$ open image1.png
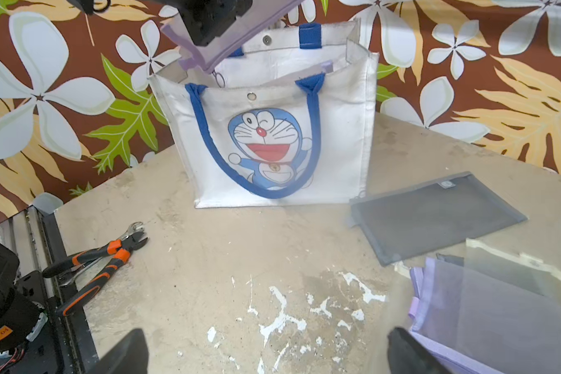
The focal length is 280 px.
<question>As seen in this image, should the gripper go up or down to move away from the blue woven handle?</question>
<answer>down</answer>
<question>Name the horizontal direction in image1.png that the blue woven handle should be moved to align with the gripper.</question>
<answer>left</answer>
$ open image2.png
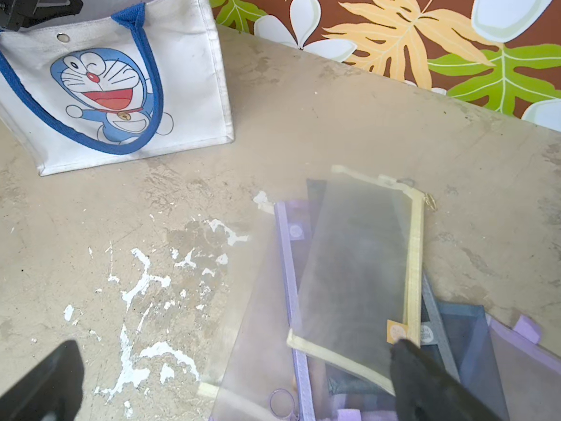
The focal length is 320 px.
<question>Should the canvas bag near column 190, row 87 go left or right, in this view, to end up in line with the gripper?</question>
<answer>right</answer>
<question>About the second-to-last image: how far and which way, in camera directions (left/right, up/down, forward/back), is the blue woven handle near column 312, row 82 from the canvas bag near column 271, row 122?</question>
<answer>right: 48 mm, up: 31 mm and back: 62 mm</answer>
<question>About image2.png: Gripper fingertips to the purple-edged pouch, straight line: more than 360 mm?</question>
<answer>no</answer>
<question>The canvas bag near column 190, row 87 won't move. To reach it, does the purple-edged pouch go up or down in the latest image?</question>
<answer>up</answer>
